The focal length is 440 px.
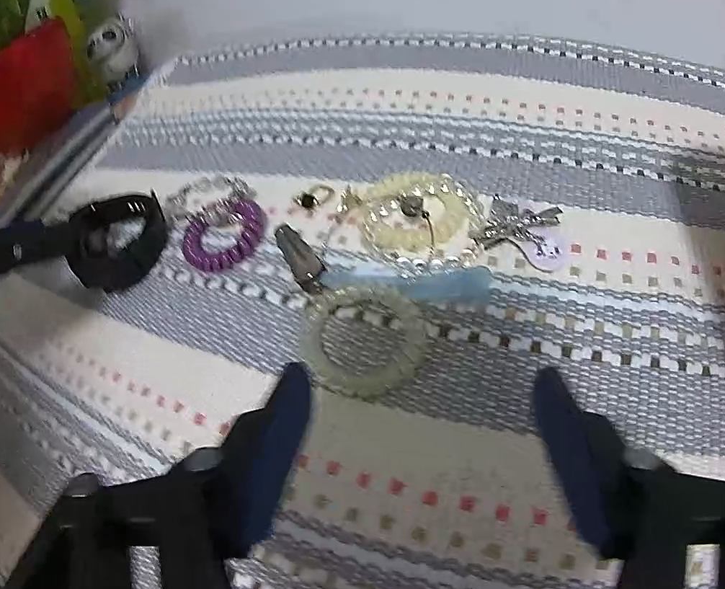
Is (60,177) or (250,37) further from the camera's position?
(250,37)

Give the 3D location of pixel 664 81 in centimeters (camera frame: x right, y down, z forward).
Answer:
(22.0, -15.7, 24.4)

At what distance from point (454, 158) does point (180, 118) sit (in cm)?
25.5

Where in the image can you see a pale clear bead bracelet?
(365, 349)

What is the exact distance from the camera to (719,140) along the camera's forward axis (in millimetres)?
210

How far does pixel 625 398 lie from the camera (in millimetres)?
146

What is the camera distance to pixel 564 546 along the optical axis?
0.401ft

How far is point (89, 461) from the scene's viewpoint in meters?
0.18

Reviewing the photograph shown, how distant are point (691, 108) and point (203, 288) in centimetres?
33.9

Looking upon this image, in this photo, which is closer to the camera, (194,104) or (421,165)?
(421,165)

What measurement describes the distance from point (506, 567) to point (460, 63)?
1.046 ft

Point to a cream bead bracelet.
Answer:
(419, 215)

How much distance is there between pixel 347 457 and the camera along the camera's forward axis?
16.0 centimetres

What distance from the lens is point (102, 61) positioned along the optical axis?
0.42m

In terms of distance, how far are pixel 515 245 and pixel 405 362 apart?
0.08 m

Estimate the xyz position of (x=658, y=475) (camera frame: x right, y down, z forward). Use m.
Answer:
(0.054, 0.036, 0.065)

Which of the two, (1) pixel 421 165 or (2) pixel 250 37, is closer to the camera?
(1) pixel 421 165

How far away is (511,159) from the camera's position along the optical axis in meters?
0.24

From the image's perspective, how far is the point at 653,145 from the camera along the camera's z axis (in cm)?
22.0
